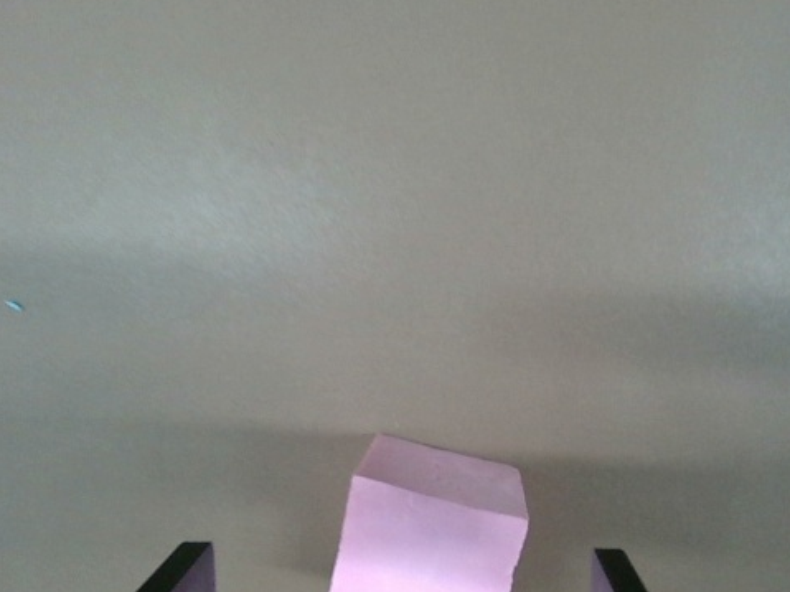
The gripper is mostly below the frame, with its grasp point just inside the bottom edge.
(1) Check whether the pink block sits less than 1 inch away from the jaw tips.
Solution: No.
